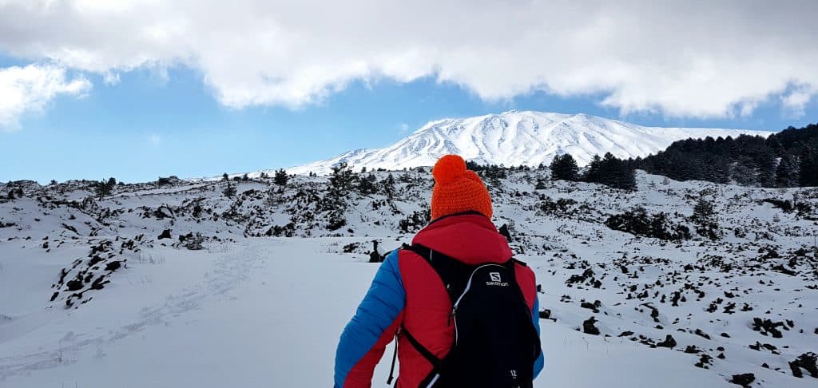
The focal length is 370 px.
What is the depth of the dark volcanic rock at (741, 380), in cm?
375.2
